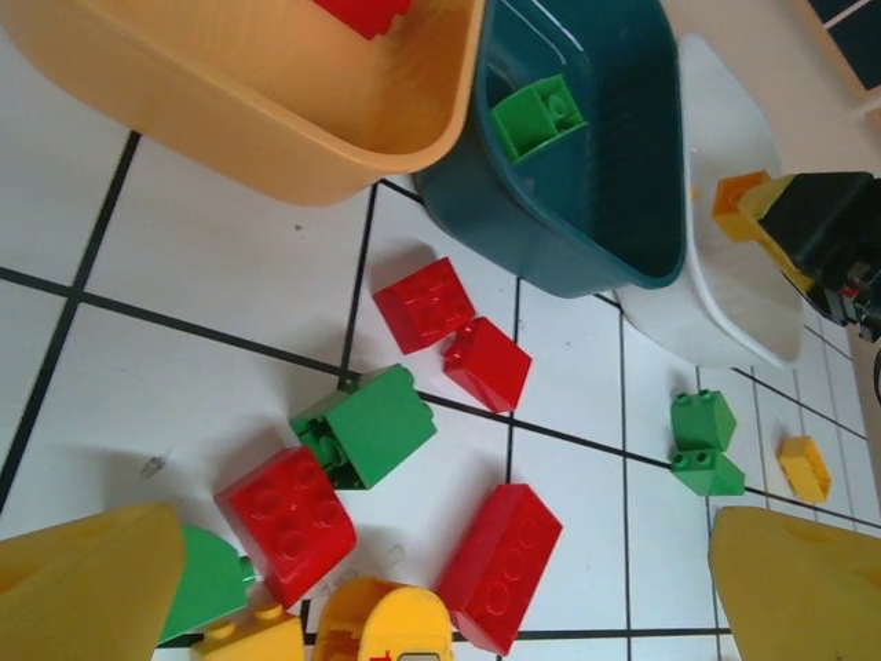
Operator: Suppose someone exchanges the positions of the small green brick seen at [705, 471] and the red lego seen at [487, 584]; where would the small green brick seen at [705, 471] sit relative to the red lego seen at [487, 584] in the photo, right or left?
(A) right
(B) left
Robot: (B) left
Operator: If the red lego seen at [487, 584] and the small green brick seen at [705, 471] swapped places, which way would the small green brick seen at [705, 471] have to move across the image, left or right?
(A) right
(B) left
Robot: (B) left
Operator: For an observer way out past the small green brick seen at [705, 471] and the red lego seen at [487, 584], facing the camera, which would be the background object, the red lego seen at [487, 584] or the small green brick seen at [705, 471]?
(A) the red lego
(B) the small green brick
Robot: (A) the red lego
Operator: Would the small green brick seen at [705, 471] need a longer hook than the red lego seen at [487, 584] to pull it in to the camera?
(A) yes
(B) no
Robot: (A) yes
